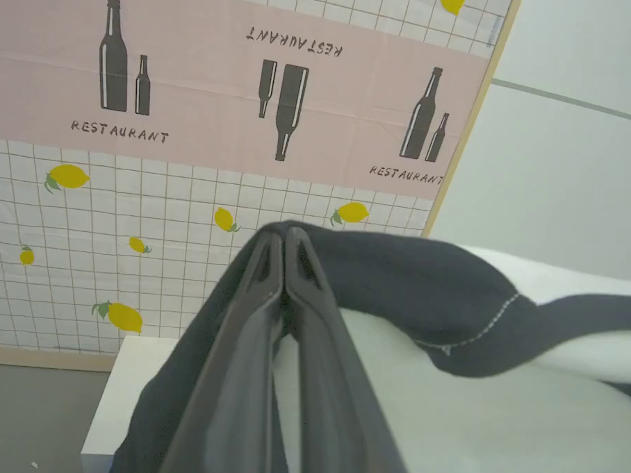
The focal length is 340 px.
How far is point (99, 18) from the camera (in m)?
0.556
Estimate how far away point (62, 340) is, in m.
0.844
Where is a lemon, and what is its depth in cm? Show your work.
Position in the image: (64, 176)
Edges: (45, 181), (84, 173)
Size in pixels = √((84 − 45)² + (181 − 173)²) = 40 px
Physical size ≈ 8.1 cm
Depth = focal length × physical size ÷ size in pixels = 340 × 8.1 ÷ 40 = 68.8 cm
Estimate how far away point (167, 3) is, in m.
0.559
